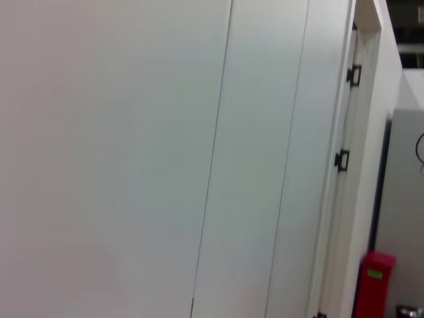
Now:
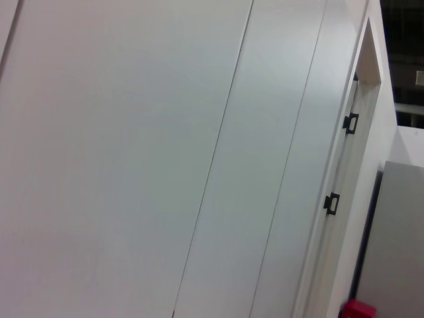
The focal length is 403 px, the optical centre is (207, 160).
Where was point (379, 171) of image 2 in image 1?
[388, 120]
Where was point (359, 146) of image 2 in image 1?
[365, 98]
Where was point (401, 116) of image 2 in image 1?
[405, 57]
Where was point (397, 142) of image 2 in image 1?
[404, 87]
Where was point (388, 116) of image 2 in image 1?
[392, 63]
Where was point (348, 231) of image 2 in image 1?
[361, 185]
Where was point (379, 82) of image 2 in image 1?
[380, 28]
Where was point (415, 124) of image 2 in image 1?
[420, 63]
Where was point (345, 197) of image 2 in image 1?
[355, 153]
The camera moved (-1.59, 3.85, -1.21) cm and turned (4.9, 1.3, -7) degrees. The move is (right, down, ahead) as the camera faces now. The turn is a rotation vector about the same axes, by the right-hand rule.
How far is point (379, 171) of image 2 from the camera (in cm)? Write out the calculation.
In image 1: (388, 120)
Lens distortion: small
With the camera's turn undone = (388, 120) rotated by (-4.9, -1.3, 7) degrees = (378, 176)
Parallax in y = 176 - 171 = 5 px, too small to triangulate
Depth ≈ 304.1 cm
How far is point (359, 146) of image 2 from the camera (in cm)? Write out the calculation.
In image 1: (365, 98)
Lens distortion: small
With the camera's turn undone = (365, 98) rotated by (-4.9, -1.3, 7) degrees = (358, 152)
Parallax in y = 152 - 146 = 6 px, too small to triangulate
Depth ≈ 234.5 cm
